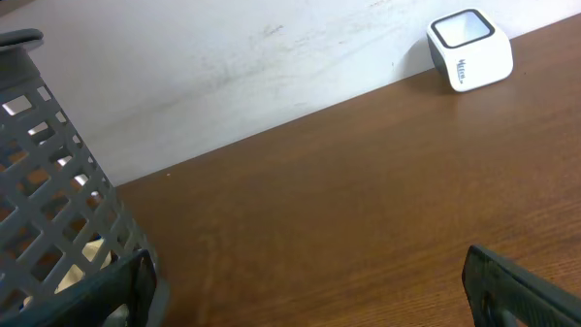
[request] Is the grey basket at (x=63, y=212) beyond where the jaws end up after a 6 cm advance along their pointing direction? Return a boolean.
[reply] True
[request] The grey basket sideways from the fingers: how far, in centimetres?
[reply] Left: 18.9 cm
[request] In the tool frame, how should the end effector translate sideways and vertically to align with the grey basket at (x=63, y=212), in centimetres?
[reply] Left: 18.9 cm; down: 7.3 cm
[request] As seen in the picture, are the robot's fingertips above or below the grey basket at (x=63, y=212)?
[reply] Below
